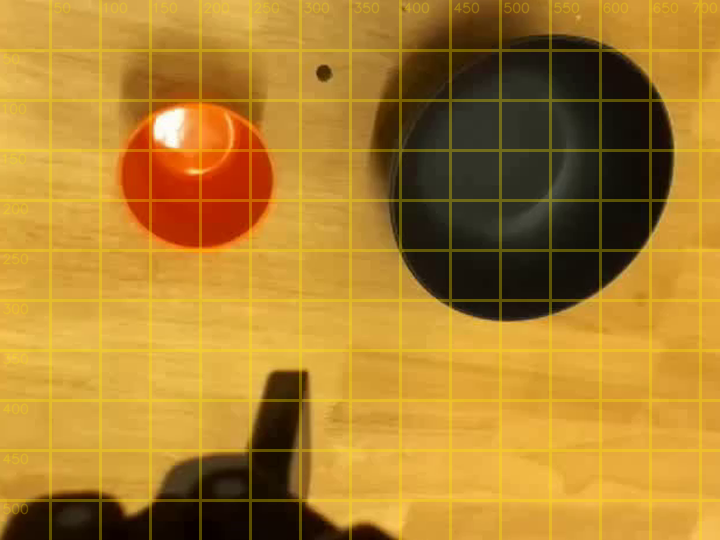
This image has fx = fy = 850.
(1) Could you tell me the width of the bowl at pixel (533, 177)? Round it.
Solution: 17 centimetres.
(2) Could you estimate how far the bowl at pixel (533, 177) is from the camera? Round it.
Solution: 56 centimetres.
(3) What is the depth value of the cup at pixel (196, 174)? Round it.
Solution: 50 centimetres.
